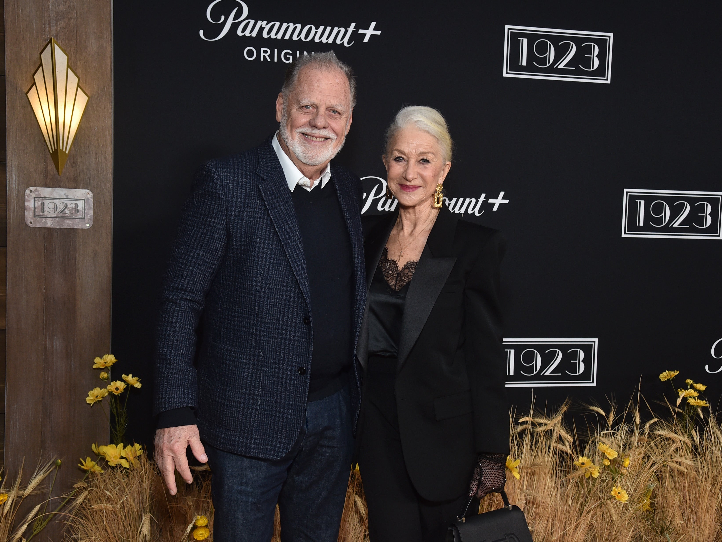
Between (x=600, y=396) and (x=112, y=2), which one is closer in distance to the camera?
(x=112, y=2)

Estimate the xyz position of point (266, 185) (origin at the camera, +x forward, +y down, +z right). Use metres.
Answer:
(1.47, -0.23, -0.26)

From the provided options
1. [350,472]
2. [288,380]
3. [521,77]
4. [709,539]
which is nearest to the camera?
[288,380]

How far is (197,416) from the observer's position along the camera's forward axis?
5.02 feet

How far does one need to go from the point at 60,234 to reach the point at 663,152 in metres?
3.01

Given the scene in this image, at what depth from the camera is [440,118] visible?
1707mm

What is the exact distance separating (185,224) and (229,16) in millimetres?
1538

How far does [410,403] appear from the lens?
5.02 ft

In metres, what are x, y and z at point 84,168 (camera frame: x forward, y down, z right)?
(2.34, -0.45, -1.21)

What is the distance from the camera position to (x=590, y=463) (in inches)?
87.1

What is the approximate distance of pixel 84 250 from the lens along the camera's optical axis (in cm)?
236

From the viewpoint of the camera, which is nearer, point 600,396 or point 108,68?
point 108,68

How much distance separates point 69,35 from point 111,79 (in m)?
0.24

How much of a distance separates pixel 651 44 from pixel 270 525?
2914mm

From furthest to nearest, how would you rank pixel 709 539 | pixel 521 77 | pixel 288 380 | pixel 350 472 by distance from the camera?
pixel 521 77, pixel 709 539, pixel 350 472, pixel 288 380

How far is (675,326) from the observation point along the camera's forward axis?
2947 millimetres

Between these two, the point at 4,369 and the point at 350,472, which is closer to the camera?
the point at 350,472

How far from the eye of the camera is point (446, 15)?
267 cm

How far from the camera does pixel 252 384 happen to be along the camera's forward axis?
4.68 ft

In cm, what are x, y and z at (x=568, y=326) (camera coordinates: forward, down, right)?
(286, 30, 110)

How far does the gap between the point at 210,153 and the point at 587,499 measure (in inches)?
89.1

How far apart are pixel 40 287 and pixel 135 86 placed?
993 millimetres

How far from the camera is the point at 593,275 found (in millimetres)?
2874
